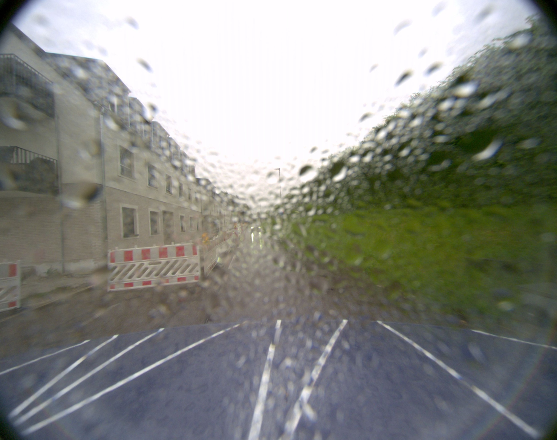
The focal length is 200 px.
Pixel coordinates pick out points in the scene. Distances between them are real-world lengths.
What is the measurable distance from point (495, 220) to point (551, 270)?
246cm

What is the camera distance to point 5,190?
591 cm

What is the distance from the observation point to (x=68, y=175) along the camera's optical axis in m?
7.26

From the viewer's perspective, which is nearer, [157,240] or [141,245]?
[141,245]

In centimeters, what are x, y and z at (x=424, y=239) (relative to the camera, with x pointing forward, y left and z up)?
(577, -429, -50)

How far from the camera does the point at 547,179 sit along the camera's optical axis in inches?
179

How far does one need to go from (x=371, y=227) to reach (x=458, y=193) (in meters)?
3.03

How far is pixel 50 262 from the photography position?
714 cm

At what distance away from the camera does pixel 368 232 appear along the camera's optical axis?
8.05 metres

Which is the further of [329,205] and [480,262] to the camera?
[329,205]

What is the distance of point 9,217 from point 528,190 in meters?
16.0

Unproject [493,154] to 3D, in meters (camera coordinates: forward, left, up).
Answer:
(5.46, -5.97, 1.88)

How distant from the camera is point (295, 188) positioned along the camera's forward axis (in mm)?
28241

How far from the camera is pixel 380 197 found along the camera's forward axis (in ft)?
33.9

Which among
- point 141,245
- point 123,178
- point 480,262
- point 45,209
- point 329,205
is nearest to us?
point 480,262

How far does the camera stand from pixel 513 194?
5143 millimetres

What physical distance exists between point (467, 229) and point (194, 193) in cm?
2146

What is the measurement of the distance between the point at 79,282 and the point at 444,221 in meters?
12.4

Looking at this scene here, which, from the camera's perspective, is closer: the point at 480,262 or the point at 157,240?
the point at 480,262

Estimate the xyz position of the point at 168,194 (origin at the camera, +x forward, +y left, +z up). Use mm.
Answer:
(14118, 8018, 1973)

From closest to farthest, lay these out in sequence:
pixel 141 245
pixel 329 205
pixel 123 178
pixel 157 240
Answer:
pixel 123 178
pixel 141 245
pixel 157 240
pixel 329 205

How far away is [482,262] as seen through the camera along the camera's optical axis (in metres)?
3.98

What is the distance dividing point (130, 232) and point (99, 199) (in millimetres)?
2464
